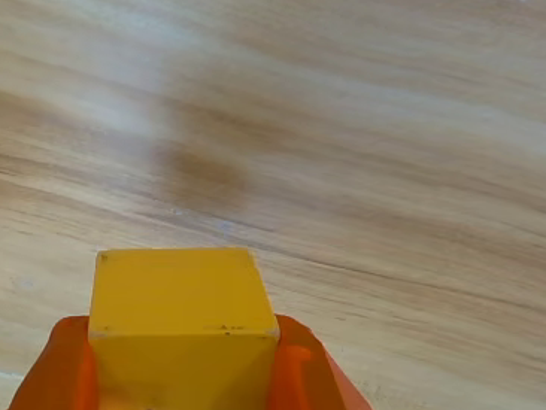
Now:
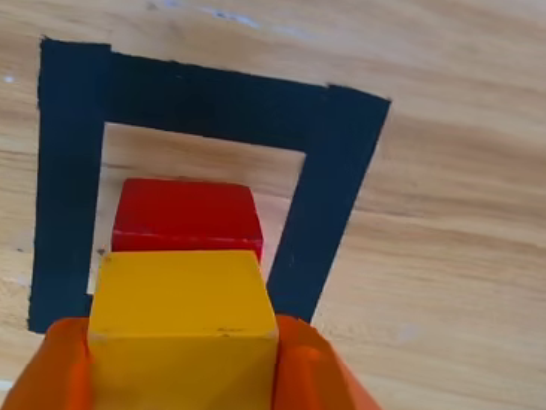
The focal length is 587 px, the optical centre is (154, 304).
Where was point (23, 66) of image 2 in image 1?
out of view
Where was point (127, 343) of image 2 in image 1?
moved
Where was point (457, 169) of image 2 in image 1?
[25, 133]
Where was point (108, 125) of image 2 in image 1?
out of view
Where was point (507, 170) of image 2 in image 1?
[68, 138]
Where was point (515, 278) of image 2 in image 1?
[103, 239]
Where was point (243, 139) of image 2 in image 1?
out of view
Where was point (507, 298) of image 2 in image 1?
hidden
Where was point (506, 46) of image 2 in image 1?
[34, 27]
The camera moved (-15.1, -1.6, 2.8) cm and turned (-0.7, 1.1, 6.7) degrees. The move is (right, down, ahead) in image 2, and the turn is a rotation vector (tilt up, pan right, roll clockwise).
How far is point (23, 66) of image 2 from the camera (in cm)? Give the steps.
In image 1: out of view, so can't triangulate
Depth by eye ≈ 17.0 cm
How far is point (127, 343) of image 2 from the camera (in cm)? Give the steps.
In image 1: it moved, so can't triangulate
Depth by eye ≈ 12.6 cm
